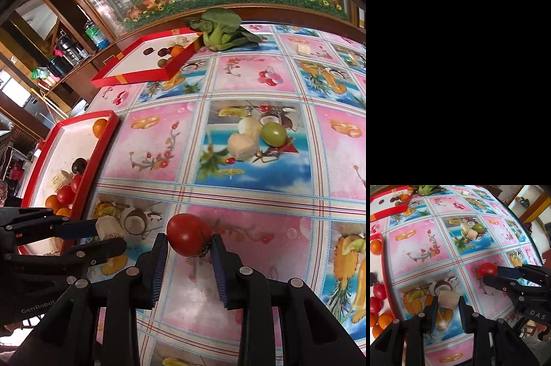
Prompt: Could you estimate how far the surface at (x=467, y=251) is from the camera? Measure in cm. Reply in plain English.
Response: In camera coordinates, the surface at (x=467, y=251) has a depth of 18.7 cm.

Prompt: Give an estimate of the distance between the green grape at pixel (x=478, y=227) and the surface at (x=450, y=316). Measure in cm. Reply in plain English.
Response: The vector from the green grape at pixel (x=478, y=227) to the surface at (x=450, y=316) has a length of 21.5 cm.

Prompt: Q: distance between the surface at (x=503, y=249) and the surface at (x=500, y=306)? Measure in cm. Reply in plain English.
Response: Straight-line distance, the surface at (x=503, y=249) to the surface at (x=500, y=306): 16.2 cm.

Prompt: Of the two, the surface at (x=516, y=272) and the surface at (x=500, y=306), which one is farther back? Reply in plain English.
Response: In terms of distance to the camera, between the surface at (x=516, y=272) and the surface at (x=500, y=306) the larger belongs to the surface at (x=500, y=306).

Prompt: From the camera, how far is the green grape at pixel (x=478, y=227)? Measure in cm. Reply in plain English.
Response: From the viewpoint of this photo, the green grape at pixel (x=478, y=227) is 19.3 cm away.

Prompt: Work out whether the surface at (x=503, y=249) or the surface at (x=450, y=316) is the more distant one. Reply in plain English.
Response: In this photo, of the surface at (x=503, y=249) and the surface at (x=450, y=316), the more distant one is the surface at (x=503, y=249).

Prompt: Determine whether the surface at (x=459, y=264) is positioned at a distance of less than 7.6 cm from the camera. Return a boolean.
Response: false

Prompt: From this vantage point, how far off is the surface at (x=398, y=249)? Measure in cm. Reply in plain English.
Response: The camera sees the surface at (x=398, y=249) at a depth of 14.3 cm.

